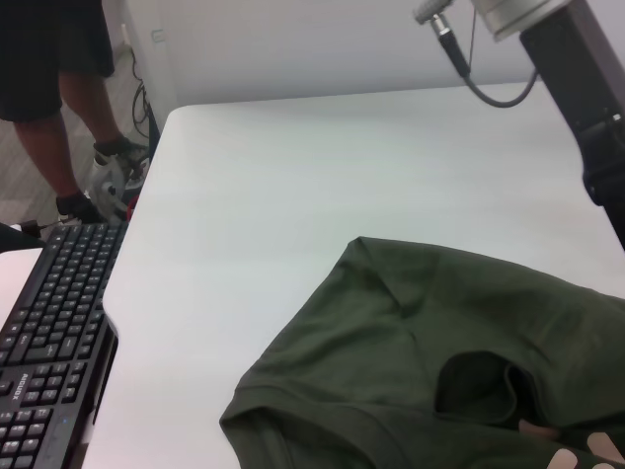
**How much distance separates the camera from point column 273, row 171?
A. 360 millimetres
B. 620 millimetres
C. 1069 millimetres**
B.

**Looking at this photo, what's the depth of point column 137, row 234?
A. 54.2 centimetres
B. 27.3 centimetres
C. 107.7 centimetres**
A.

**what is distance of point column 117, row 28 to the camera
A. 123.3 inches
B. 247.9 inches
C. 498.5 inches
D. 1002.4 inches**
A.

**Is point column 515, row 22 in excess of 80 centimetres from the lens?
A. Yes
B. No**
B.

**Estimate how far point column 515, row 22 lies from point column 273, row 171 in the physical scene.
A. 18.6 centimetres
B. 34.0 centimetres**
B.

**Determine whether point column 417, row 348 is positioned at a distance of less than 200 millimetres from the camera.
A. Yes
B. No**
B.

